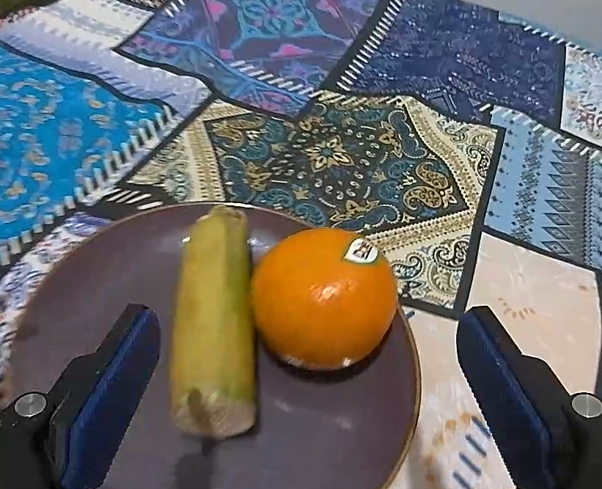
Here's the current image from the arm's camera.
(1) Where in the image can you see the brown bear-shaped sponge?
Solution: brown bear-shaped sponge not found
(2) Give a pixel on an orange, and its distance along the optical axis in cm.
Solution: (x=322, y=297), 18.7 cm
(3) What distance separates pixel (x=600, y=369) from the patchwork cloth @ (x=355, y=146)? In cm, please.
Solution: 22.4 cm
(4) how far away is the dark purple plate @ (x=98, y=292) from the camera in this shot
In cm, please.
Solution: 22.3 cm
